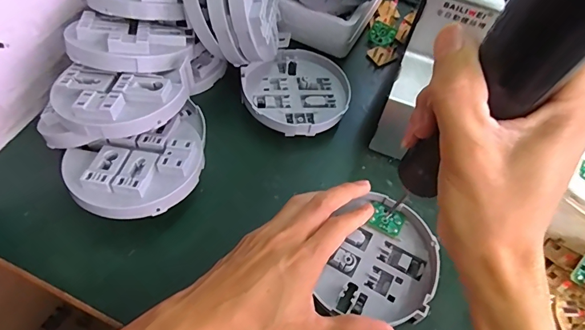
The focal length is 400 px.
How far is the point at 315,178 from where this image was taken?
0.37 meters

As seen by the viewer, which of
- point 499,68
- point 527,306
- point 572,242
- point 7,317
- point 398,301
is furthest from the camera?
point 7,317

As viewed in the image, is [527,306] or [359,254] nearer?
[527,306]

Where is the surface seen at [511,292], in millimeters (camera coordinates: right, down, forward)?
(101, 59, 183)

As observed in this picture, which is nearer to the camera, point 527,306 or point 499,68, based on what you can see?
point 499,68

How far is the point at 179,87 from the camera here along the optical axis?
316 millimetres

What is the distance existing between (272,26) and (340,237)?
20.1cm

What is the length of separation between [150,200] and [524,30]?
0.25 m

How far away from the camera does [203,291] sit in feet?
0.89

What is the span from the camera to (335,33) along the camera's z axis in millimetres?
403

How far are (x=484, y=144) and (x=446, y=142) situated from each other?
0.051 feet

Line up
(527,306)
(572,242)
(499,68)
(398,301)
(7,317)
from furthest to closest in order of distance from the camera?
(7,317), (572,242), (398,301), (527,306), (499,68)

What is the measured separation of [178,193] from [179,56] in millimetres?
114

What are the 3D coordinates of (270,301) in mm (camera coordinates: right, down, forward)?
(-14, 89, 259)

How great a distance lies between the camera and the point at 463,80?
0.16 m

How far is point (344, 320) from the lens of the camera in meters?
0.27

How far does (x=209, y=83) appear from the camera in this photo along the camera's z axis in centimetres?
40.2

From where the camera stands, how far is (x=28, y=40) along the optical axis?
334 millimetres

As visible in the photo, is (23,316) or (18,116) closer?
(18,116)

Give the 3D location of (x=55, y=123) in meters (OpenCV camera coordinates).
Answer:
(-0.195, -0.034, 0.325)

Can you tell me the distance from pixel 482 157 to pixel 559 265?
0.23 m

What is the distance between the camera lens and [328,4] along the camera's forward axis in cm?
39.4

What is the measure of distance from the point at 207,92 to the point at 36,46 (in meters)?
0.15
